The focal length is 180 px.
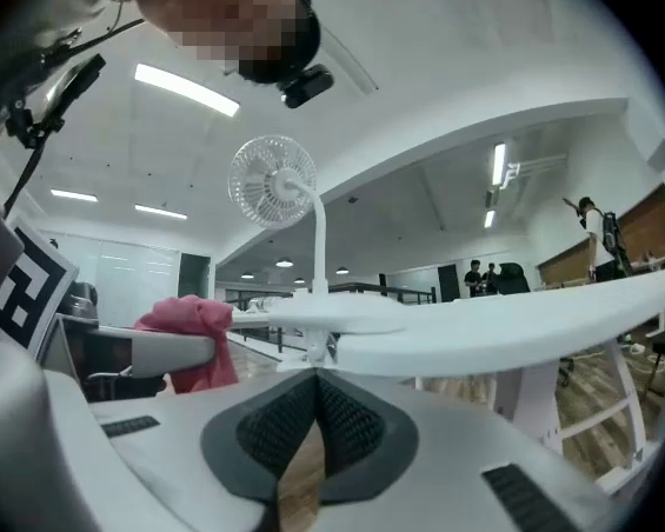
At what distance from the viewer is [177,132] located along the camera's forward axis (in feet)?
5.95

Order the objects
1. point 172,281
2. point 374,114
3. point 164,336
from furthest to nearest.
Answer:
1. point 172,281
2. point 374,114
3. point 164,336

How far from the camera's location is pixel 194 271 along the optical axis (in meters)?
4.20

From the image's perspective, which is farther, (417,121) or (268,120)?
(268,120)

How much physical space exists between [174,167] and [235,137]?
1.49 m

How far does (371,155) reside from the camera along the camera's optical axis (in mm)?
1705

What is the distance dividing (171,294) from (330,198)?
4575 mm

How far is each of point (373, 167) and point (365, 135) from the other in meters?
0.52

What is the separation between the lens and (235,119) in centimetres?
197.5

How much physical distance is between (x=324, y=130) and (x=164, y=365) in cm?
297.5

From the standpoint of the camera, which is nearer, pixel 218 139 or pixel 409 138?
pixel 409 138

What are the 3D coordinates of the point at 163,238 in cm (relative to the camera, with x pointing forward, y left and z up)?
(348.2, 445.8, 80.2)

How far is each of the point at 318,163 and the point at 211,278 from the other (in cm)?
420.8

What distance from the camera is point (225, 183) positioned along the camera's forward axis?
10.235ft

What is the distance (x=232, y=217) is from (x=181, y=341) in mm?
4958

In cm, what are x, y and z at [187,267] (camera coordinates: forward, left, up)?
(404.5, 404.8, -1.0)

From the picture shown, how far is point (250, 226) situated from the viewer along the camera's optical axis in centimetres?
340.4

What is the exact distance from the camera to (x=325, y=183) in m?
2.08

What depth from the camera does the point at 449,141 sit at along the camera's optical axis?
51.87 inches

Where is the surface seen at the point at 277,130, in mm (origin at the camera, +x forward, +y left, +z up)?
(2288, 806, 2119)

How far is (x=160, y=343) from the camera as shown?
0.09 metres

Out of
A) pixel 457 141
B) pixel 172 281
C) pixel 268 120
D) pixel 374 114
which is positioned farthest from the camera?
pixel 172 281

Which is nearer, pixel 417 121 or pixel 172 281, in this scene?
pixel 417 121
